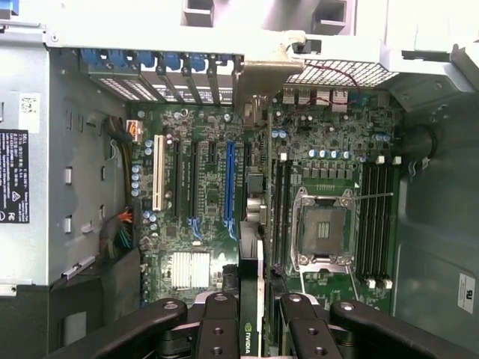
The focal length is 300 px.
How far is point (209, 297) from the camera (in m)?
0.108
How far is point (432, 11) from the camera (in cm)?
36.6
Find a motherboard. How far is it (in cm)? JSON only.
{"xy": [208, 164], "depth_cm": 34.7}
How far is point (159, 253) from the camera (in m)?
0.351
